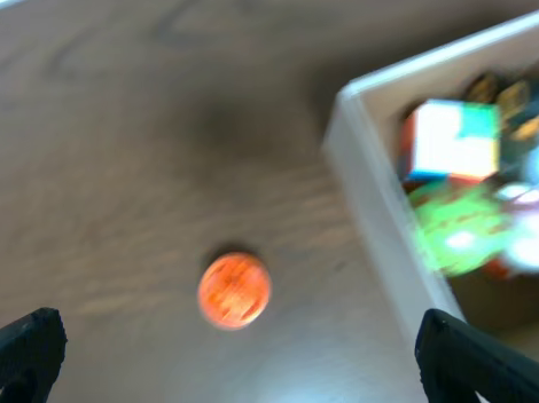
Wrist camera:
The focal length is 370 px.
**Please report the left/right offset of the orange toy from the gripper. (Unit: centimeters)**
right by 0.1 centimeters

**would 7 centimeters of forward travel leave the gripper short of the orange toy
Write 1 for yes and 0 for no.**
1

